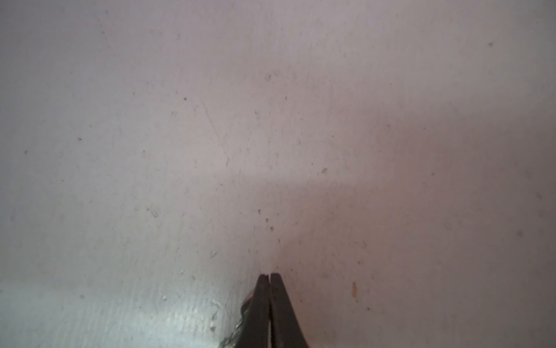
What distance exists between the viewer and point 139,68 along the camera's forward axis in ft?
0.413

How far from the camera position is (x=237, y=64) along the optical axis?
0.123 meters

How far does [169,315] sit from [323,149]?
123 millimetres

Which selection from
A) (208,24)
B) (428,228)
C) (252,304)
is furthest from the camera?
(208,24)

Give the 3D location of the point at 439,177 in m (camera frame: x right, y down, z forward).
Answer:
(0.097, 0.002, 0.109)

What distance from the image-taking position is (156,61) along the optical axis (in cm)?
12.6

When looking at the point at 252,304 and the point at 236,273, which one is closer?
the point at 252,304

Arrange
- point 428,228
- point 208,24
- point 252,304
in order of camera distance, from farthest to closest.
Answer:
point 208,24
point 428,228
point 252,304

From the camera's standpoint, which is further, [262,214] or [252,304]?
[262,214]

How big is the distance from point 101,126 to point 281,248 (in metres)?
0.131

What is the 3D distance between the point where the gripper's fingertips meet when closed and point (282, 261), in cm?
1.7

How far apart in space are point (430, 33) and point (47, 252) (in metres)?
0.262

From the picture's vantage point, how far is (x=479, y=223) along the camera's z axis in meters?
0.105

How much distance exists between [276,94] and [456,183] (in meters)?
0.113

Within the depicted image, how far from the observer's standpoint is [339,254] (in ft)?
0.350

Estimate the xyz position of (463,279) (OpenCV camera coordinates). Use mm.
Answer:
(104, 52, 102)

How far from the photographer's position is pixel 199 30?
0.127 meters

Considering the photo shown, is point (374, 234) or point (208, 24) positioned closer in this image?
point (374, 234)

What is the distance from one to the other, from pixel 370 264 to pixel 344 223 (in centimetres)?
2.4

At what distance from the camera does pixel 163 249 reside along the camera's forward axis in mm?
112

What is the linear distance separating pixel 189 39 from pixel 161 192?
0.307ft

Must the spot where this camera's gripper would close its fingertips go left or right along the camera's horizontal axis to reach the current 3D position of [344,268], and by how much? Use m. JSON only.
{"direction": "right", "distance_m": 0.044}

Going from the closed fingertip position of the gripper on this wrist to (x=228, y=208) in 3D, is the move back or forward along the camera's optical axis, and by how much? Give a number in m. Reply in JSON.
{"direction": "forward", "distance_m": 0.018}

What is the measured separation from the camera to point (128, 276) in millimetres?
111

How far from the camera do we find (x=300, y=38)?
0.123 meters

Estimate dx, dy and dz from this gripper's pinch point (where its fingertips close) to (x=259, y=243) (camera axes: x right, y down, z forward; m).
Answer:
(-0.003, -0.013, 0.015)

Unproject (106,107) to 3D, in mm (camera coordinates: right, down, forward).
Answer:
(-102, -40, 124)
